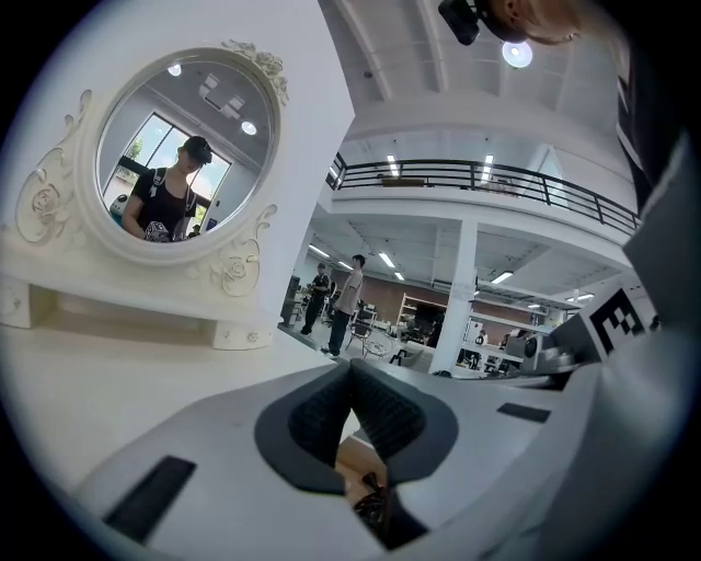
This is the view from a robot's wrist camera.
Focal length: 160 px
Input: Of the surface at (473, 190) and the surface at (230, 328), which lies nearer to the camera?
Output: the surface at (230, 328)
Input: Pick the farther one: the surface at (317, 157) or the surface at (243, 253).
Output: the surface at (317, 157)
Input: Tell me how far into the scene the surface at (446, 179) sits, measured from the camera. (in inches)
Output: ~92.1 inches
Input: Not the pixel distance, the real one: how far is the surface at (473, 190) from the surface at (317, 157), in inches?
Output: ~106.2 inches
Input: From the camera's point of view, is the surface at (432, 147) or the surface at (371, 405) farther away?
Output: the surface at (432, 147)
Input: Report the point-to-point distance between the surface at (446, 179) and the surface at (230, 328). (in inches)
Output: ~132.1 inches
